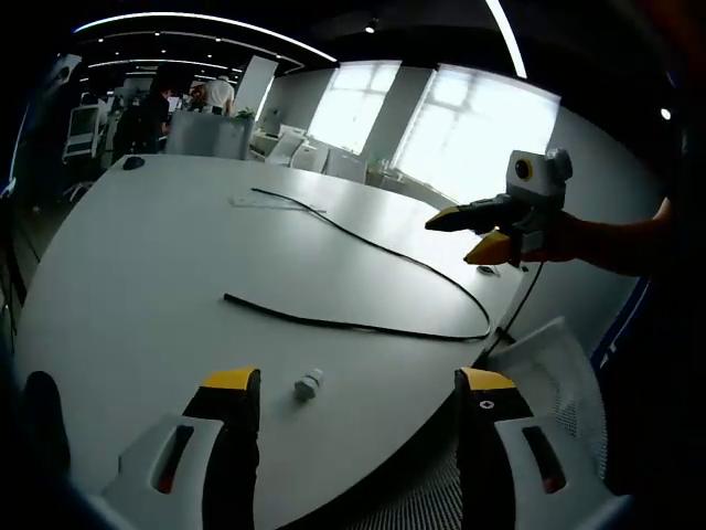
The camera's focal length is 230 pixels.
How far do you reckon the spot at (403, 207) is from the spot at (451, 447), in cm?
Best guess: 133.4 cm.
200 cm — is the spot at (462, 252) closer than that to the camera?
Yes
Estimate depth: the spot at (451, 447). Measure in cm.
That's 19.8 cm.
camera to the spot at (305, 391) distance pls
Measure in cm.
Depth: 20.1 cm.
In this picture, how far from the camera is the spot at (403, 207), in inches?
That's 54.5 in.
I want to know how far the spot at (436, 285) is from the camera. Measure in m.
The camera is 0.570 m from the spot at (436, 285).
